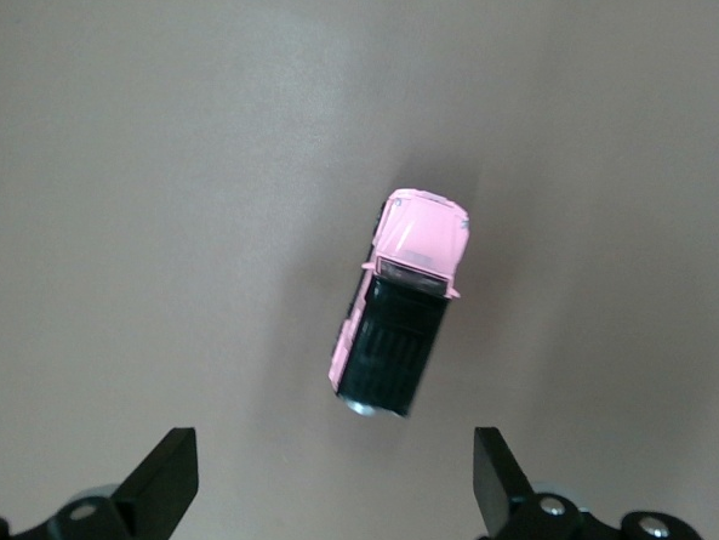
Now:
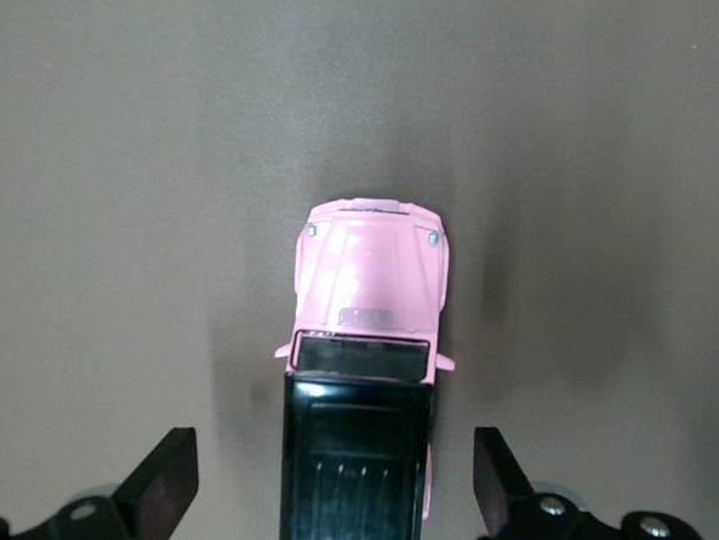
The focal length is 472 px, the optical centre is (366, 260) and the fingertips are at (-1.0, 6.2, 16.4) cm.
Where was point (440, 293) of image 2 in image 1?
[455, 254]
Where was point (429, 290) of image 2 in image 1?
[454, 252]
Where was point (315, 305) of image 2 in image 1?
[391, 245]
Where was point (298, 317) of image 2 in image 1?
[379, 249]
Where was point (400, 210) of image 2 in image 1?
[448, 204]
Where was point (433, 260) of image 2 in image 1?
[460, 236]
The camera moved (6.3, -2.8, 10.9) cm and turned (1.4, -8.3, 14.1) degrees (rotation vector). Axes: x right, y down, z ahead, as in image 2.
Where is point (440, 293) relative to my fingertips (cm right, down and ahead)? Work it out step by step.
In image 1: (455, 254)
Lens distortion: small
Corrected for the turn = (455, 254) rotated by (-1.4, 8.3, -14.1) degrees = (525, 235)
Disparity in x = 525 - 440 = 85 px
Pixels from centre = 525 - 366 = 159 px
Depth = (focal length × move right - pixels from centre × move ahead) / disparity = (472 × 6.3 - 159 × 10.9) / 85 = (2973.6 - 1733.1) / 85 = 1240.5 / 85 = 14.6 cm
Right of the camera = (x - centre x) × depth / focal length = (440 - 366) × 14.6 / 472 = 2.3 cm
Down from the camera = (y - centre y) × depth / focal length = (293 - 260) × 14.6 / 472 = 1.0 cm
Offset = (right, down, depth) - fingertips = (2.3, 1.0, 14.6) - (-1.0, 6.2, 16.4) = (3.3, -5.2, -1.8) cm
Between the fingers? no
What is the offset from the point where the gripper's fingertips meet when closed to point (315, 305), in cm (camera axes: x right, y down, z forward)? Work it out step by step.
In image 1: (391, 245)
Lens distortion: small
Corrected for the turn = (391, 245) rotated by (-1.4, 8.3, -14.1) degrees = (457, 242)
Disparity in x = 457 - 315 = 142 px
Pixels from centre = 457 - 366 = 91 px
Depth = (focal length × move right - pixels from centre × move ahead) / disparity = (472 × 6.3 - 91 × 10.9) / 142 = (2973.6 - 991.9) / 142 = 1981.7 / 142 = 14.0 cm
Right of the camera = (x - centre x) × depth / focal length = (315 - 366) × 14.0 / 472 = -1.5 cm
Down from the camera = (y - centre y) × depth / focal length = (305 - 260) × 14.0 / 472 = 1.3 cm
Offset = (right, down, depth) - fingertips = (-1.5, 1.3, 14.0) - (-1.0, 6.2, 16.4) = (-0.5, -4.9, -2.4) cm
Between the fingers? no
